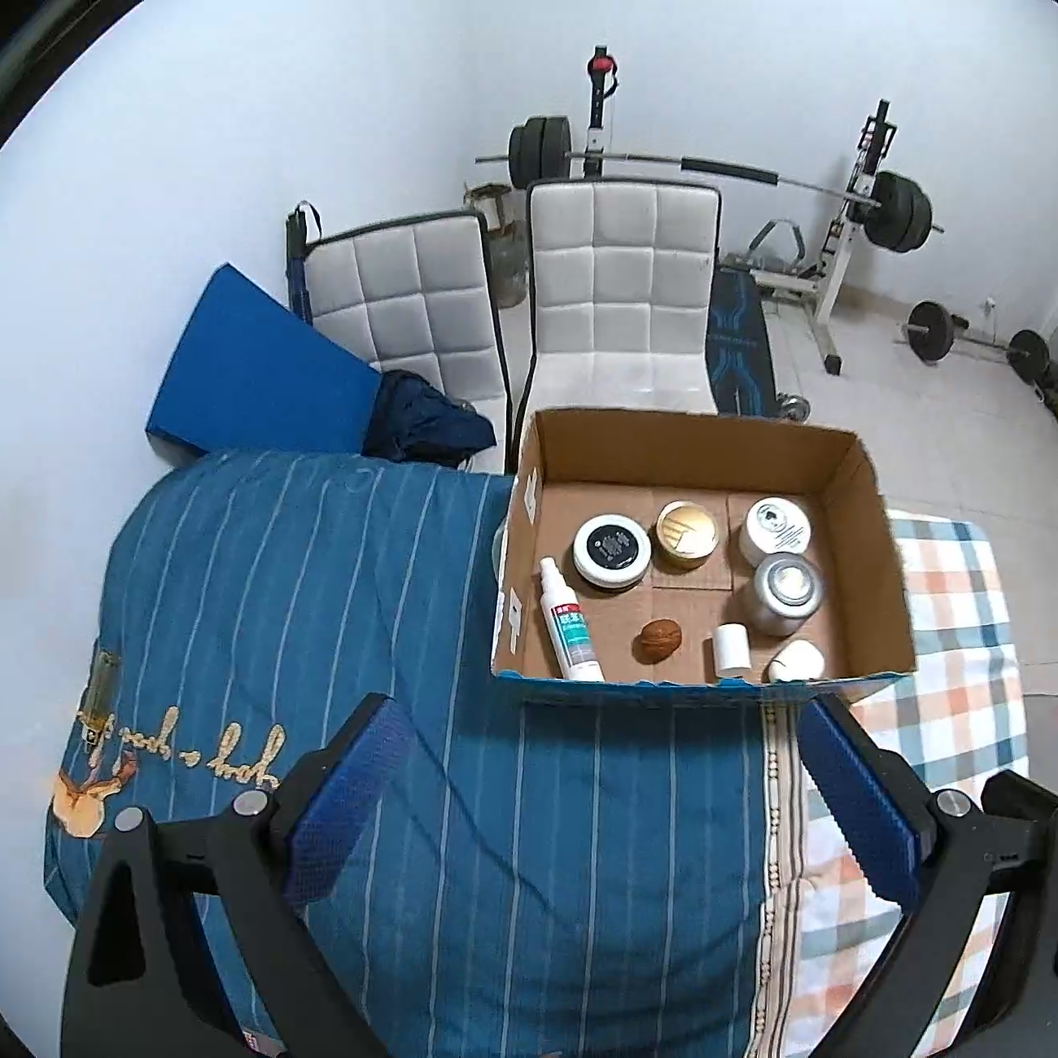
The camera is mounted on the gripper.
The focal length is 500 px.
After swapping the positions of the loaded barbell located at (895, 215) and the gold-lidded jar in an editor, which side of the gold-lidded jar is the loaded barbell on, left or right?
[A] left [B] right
[A] left
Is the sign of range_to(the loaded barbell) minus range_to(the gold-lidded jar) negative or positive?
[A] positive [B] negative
[A] positive
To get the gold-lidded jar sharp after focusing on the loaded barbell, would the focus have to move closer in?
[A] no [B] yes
[B] yes
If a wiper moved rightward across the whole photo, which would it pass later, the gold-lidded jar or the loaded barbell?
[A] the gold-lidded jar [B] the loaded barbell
[B] the loaded barbell
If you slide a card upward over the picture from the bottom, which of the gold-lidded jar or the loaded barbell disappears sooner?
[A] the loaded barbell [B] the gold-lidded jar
[B] the gold-lidded jar
